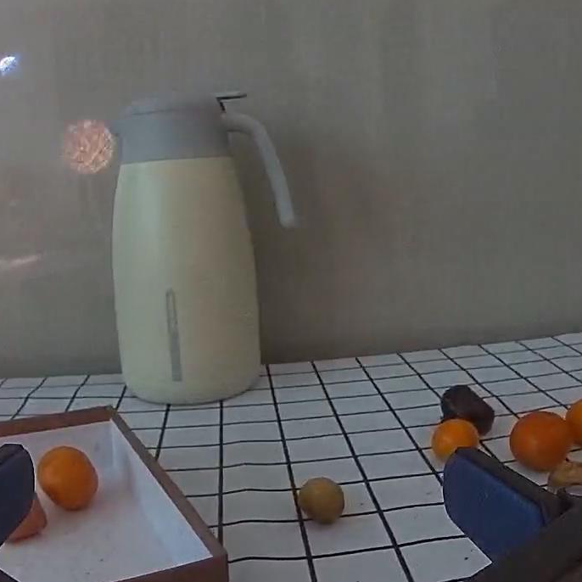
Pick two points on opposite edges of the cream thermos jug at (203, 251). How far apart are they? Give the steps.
True span ≈ 26.7 cm
Edge pixels: (203, 97), (203, 401)
Span in the image = 401 − 97 = 304 px
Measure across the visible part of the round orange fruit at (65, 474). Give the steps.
True span ≈ 4.0 cm
Edge pixels: (44, 453), (91, 500)
Span in the image = √((91 − 44)² + (500 − 453)²) = 66 px
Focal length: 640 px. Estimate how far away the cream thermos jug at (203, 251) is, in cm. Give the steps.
Distance from the camera = focal length × true span / span in the image = 640 × 26.7 / 304 = 56.2 cm
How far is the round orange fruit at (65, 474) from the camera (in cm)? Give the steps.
Distance from the camera = focal length × true span / span in the image = 640 × 4.0 / 66 = 38.8 cm
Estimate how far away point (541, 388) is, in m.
0.519
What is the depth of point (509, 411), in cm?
48.2
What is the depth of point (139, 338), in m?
0.555
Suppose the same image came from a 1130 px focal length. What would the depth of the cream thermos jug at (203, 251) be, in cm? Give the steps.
Distance from the camera = focal length × true span / span in the image = 1130 × 26.7 / 304 = 99.2 cm
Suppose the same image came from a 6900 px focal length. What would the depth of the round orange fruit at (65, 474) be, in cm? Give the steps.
Distance from the camera = focal length × true span / span in the image = 6900 × 4.0 / 66 = 418.2 cm
